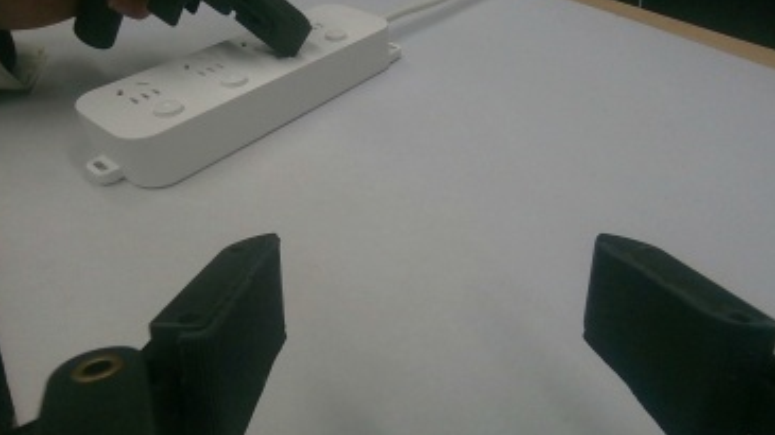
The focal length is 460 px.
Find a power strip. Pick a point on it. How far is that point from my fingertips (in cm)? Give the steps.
Where the fingertips would meet: pixel (420, 260), depth ~ 11.2 cm
Power strip: pixel (177, 115), depth ~ 23.4 cm
Forward = object depth - fingertip depth = 23.4 - 11.2 = 12.2 cm
Right of the fingertips ~ -11.4 cm
Down from the fingertips ~ -6.6 cm
Total distance = sqrt(forward**2 + right**2 + down**2) = sqrt(12.2**2 + (-11.4)**2 + (-6.6)**2) = 18.0 cm
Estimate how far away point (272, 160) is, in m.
0.260
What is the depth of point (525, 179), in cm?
25.1
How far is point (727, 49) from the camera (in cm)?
40.5
